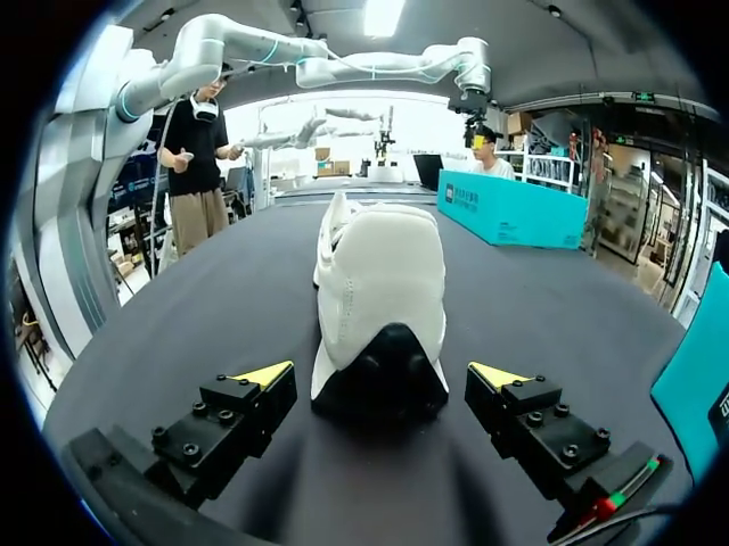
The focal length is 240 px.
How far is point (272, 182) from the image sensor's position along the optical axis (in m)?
3.990

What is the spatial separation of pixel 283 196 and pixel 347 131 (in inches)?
54.63

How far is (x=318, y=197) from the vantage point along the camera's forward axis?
3.914 ft

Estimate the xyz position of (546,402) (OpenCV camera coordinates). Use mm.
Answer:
(56, 42, 60)

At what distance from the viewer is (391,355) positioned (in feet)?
0.336

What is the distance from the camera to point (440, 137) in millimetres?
4114

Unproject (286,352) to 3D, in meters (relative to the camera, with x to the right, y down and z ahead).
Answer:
(-0.080, 0.060, 0.181)

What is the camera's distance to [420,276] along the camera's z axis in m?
0.101

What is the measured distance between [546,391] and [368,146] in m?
4.673

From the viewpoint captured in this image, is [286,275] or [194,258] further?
[194,258]

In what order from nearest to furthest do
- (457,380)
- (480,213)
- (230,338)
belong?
(457,380) → (230,338) → (480,213)

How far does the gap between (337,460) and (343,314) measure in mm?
86

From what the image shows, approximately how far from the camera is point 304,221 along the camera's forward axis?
60.0cm

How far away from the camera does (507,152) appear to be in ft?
12.291

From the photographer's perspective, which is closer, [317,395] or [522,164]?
[317,395]

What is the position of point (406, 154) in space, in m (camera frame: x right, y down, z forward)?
(0.425, -2.271, 3.882)

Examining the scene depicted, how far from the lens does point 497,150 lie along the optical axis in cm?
410.2

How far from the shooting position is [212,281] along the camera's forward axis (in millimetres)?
287

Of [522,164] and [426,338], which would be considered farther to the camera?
[522,164]

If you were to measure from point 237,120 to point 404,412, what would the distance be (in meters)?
5.649

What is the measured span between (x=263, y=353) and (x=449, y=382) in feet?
0.492

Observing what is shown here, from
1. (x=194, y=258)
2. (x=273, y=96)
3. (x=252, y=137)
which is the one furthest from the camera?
(x=273, y=96)

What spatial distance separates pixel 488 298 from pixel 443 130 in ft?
16.452
